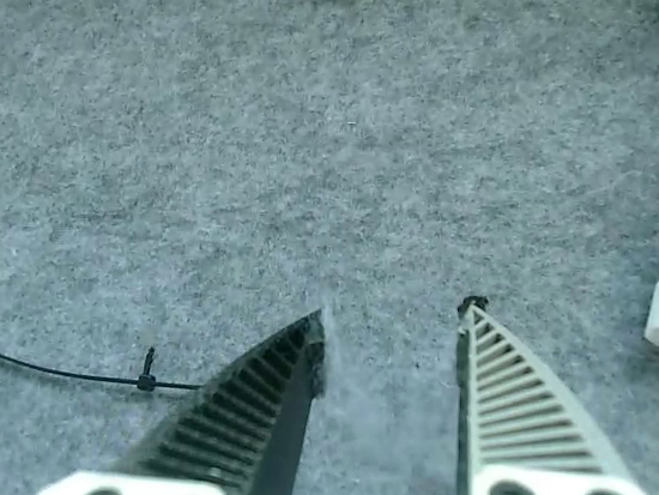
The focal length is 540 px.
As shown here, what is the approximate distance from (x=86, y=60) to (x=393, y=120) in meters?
0.140

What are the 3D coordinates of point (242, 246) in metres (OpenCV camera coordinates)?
(-0.031, 0.000, 0.195)

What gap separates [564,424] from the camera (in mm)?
90

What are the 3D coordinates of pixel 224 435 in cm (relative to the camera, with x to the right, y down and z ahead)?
(-1.8, 3.2, 9.3)

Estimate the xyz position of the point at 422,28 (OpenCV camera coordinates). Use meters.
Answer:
(0.037, -0.088, 0.218)

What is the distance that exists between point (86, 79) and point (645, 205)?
0.734ft

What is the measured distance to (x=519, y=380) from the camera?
0.103m

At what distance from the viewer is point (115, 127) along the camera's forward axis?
224 millimetres

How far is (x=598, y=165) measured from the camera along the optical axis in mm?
183

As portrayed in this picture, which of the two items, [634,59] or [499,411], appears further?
[634,59]

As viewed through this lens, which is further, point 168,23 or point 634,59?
point 168,23

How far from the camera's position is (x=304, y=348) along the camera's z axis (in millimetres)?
122

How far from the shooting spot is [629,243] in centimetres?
17.2

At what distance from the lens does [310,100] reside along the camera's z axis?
8.39 inches

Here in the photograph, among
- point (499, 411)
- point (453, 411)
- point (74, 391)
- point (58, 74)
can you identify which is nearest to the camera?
point (499, 411)

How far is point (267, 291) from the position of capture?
18.7 centimetres

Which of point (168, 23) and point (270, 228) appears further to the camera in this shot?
point (168, 23)

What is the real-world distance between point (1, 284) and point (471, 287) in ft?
0.563

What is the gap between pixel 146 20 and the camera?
0.243m

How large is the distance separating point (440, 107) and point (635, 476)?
13.4 centimetres

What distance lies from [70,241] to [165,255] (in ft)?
0.131

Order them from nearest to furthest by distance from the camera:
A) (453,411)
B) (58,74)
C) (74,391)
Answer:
1. (453,411)
2. (74,391)
3. (58,74)

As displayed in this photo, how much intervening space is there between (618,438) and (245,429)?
11.6cm
